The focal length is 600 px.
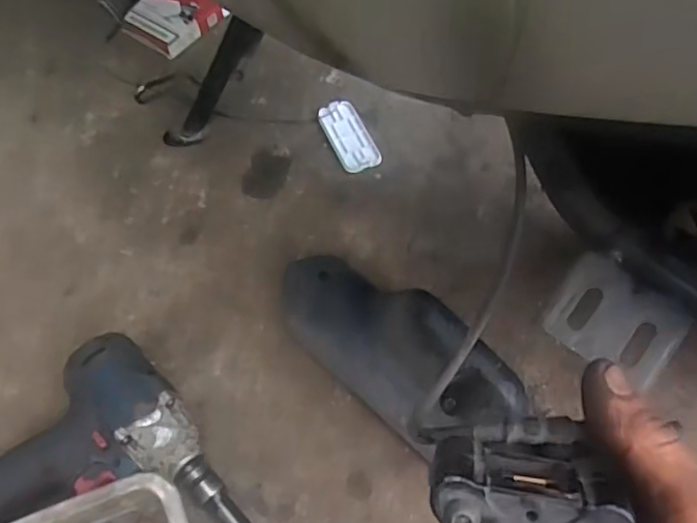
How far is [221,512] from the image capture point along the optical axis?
44.1 centimetres

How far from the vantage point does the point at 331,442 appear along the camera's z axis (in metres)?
0.48

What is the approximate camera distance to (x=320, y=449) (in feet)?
1.59

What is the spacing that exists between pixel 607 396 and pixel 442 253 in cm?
37.6

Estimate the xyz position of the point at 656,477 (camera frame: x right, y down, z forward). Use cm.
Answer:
(10.2, 7.2, 19.6)

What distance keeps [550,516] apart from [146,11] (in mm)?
712

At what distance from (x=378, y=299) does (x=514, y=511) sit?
306 millimetres

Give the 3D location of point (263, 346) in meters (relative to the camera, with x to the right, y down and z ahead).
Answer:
(-0.075, 0.076, 0.532)

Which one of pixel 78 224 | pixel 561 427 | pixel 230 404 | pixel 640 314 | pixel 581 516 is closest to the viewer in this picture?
pixel 581 516

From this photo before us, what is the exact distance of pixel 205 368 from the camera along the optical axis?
1.736 ft

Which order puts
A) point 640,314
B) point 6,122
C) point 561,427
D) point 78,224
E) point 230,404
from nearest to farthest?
point 561,427 → point 640,314 → point 230,404 → point 78,224 → point 6,122

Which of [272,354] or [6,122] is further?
[6,122]

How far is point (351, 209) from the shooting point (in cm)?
60.8

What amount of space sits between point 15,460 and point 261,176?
33.7 cm

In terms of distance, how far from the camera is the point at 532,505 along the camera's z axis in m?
0.20

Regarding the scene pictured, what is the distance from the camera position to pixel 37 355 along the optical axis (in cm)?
54.5

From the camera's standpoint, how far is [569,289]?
35.6 centimetres

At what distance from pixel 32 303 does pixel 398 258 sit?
35.1 cm

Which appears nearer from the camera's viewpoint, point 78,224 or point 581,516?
point 581,516

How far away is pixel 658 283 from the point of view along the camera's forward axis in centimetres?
35.6

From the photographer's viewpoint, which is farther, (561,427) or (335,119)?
(335,119)

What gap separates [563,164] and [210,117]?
1.322 ft

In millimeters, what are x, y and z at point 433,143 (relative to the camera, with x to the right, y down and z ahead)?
(92, -128, 645)
